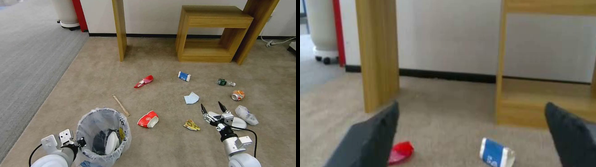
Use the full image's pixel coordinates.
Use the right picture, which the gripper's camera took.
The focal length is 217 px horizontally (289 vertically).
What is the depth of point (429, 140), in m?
0.921
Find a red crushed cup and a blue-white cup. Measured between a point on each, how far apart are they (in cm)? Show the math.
Red crushed cup: pixel (400, 152), depth ≈ 78.4 cm
Blue-white cup: pixel (497, 156), depth ≈ 75.5 cm
Gap across the image ≈ 34.6 cm
Depth gap = 78.4 - 75.5 = 2.9 cm
Distance = √(gap across the image² + depth gap²) = √(34.6² + 2.9²) = 34.7 cm
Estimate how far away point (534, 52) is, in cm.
152.2
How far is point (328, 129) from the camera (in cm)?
98.5
